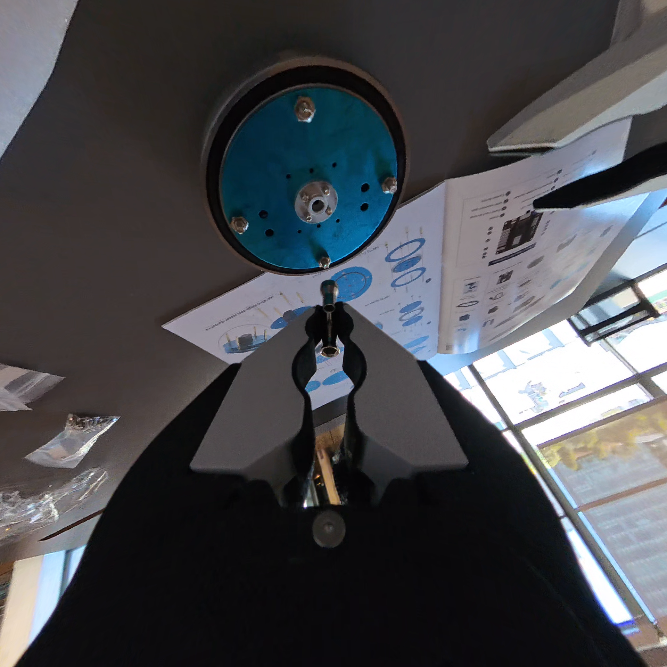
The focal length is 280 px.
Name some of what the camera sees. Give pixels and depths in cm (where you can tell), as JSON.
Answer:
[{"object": "window", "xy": [577, 415]}, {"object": "booklet", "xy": [469, 260], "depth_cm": 23.6}, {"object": "small metal socket wrench", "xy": [329, 291], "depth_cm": 14.9}]

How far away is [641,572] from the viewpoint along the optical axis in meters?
2.18

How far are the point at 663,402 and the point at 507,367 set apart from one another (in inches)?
46.09

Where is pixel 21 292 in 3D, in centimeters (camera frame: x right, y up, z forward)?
(-16.0, 2.1, 14.4)

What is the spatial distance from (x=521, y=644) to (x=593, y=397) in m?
3.70

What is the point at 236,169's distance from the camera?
108 millimetres

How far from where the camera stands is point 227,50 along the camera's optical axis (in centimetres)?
9.9

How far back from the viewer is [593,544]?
7.680ft

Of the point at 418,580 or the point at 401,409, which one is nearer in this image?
the point at 418,580

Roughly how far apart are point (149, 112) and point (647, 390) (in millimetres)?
3936

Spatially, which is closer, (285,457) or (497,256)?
(285,457)

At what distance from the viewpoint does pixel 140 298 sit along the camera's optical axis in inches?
6.72

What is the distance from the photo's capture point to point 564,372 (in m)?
2.92

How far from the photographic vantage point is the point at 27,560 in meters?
4.12

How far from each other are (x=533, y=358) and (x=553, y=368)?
0.673 ft

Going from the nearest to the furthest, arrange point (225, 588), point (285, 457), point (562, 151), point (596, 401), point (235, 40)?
point (225, 588)
point (285, 457)
point (235, 40)
point (562, 151)
point (596, 401)

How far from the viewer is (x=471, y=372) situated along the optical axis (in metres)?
3.29

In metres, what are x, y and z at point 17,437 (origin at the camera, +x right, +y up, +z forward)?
(-0.275, -0.090, 0.243)
